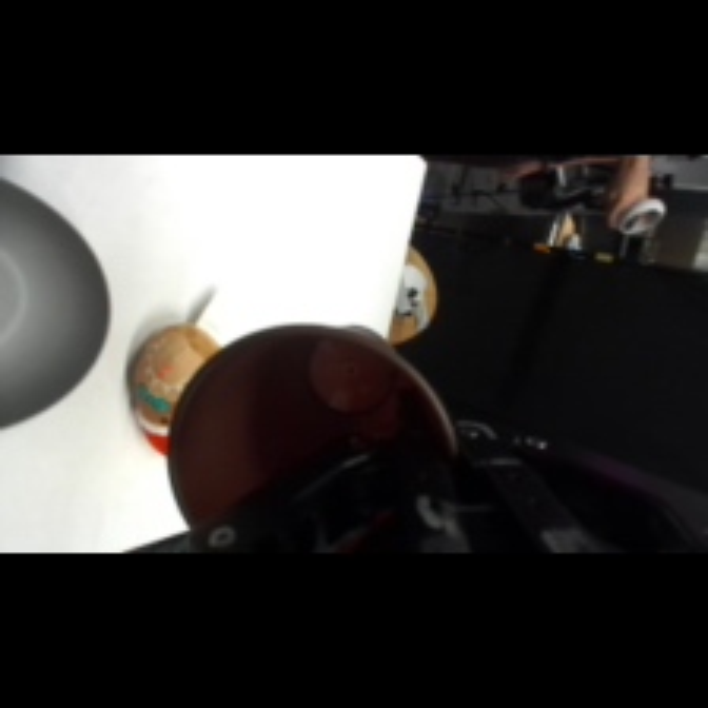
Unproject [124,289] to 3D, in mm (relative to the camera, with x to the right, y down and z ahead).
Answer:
(-219, -66, 364)

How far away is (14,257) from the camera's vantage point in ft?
0.959

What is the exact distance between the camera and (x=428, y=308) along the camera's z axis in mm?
1077

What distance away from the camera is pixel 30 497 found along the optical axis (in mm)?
348

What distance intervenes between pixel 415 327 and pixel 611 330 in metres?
0.543

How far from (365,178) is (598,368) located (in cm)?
87.0

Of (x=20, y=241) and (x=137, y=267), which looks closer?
(x=20, y=241)

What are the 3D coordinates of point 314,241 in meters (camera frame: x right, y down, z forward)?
(-0.057, -0.164, 0.533)

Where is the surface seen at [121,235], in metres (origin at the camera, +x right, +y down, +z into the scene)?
(-0.214, -0.114, 0.351)

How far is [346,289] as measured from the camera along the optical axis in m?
0.611

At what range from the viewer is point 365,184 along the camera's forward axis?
1.909 feet

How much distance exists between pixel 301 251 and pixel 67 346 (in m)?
0.298

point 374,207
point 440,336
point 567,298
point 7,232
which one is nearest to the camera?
point 7,232

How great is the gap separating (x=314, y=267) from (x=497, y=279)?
850mm

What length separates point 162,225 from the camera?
0.375m

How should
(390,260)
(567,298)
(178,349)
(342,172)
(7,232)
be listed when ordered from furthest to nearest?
(567,298), (390,260), (342,172), (178,349), (7,232)

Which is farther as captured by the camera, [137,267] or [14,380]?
[137,267]

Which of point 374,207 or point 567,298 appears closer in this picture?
point 374,207

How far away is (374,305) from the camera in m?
0.684

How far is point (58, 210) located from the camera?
1.021ft

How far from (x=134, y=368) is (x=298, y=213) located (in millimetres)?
274

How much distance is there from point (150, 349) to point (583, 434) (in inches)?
43.28

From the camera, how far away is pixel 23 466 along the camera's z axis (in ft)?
1.111
